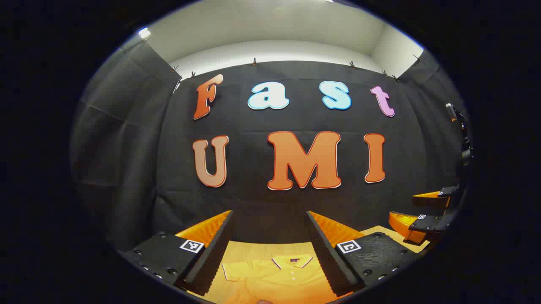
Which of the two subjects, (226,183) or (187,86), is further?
(187,86)

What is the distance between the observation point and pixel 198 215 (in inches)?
26.25

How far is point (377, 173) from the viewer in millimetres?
660

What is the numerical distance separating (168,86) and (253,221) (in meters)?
1.462

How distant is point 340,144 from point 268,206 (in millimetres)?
548

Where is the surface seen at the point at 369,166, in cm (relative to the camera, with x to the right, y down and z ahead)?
(61.2, 8.3, 66.8)

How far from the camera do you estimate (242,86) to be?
0.784 meters

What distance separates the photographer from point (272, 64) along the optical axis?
803mm

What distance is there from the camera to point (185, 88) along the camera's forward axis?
35.60 inches

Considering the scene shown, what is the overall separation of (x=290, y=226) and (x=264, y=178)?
1.149 ft

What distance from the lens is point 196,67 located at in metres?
1.044

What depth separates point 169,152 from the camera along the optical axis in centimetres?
72.9

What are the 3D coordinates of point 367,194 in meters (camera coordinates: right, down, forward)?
(0.614, 0.283, 0.651)

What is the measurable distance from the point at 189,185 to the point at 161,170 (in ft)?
0.891

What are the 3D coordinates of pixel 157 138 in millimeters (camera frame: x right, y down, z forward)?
(-838, -132, 740)

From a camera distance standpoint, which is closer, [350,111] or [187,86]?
[350,111]

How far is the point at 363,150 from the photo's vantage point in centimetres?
67.8

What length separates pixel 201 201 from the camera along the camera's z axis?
67.4cm

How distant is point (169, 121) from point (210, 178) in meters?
0.617

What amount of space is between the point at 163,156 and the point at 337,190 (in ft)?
3.679
